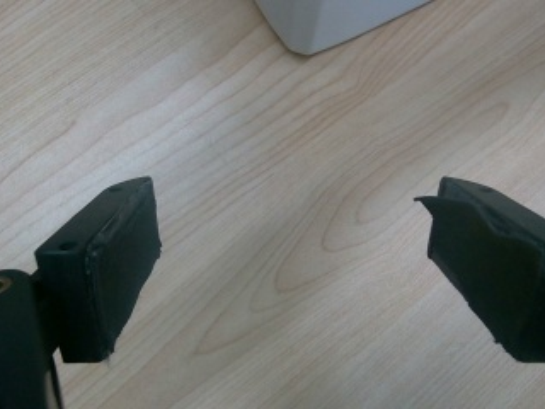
**Question:** Could you check if the spot at (70, 242) is closer to the camera than 20 cm?
(A) No (B) Yes
**Answer:** B

**Question:** I need to know which is nearer the camera, the spot at (79, 305) or the spot at (189, 254).
(A) the spot at (189, 254) (B) the spot at (79, 305)
**Answer:** B

**Question:** Distance of the spot at (378, 242) from the lens?
(A) 37 cm (B) 18 cm (C) 76 cm
**Answer:** B

**Question:** How far do you reckon the spot at (189, 254) is from the spot at (70, 242)?
(A) 11 cm (B) 5 cm (C) 23 cm (D) 2 cm
**Answer:** A

**Question:** What's the camera depth reading for the spot at (217, 203)?
(A) 18 cm (B) 12 cm
**Answer:** A

**Question:** Please determine whether the spot at (162, 305) is closer to the camera than the spot at (455, 60).
(A) No (B) Yes
**Answer:** B

**Question:** Q: distance between the spot at (378, 242) and the spot at (162, 305)?
(A) 11 cm (B) 22 cm
**Answer:** A

